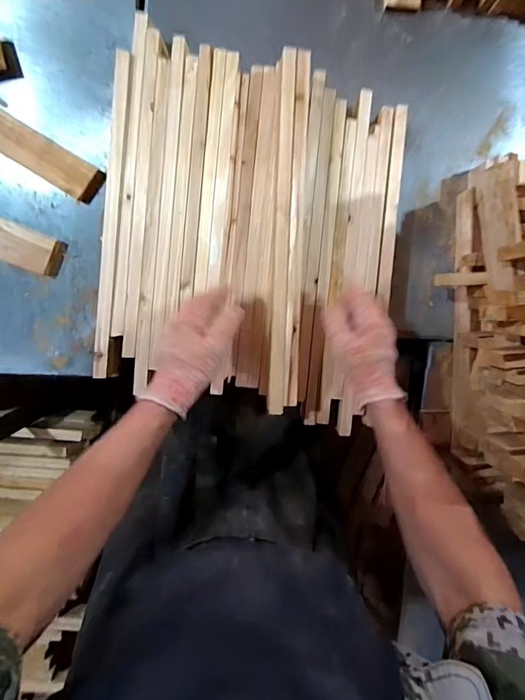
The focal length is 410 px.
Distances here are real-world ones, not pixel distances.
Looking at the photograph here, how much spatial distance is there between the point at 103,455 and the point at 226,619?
0.660 feet

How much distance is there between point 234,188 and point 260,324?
0.210 meters

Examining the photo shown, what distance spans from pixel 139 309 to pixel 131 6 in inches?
19.20

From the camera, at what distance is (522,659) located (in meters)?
0.319

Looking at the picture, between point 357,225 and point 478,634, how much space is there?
1.614 ft

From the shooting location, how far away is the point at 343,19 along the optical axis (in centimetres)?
59.8

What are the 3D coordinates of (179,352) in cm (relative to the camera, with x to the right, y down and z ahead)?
(-9.3, -0.4, 49.3)

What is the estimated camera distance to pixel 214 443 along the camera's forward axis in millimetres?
748

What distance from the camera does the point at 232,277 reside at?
614 mm

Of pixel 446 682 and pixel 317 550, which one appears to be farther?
pixel 317 550

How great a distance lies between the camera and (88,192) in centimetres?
63.4

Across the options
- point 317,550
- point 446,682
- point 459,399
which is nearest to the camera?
point 446,682

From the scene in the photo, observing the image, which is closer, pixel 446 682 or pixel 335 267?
pixel 446 682

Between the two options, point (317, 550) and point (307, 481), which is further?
point (307, 481)

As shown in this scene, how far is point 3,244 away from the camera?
2.104ft

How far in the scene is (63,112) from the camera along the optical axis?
633 mm

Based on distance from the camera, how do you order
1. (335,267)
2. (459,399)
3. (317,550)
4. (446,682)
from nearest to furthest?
(446,682) → (317,550) → (335,267) → (459,399)

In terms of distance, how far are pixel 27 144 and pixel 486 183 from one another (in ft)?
2.219

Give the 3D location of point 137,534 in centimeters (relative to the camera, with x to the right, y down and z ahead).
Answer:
(-15.5, 22.8, 58.6)

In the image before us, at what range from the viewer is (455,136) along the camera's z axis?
24.53 inches

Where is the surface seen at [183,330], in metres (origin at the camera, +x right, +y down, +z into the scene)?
(-0.090, -0.029, 0.493)

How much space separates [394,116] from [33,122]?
22.18 inches

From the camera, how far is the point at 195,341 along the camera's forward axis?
495mm
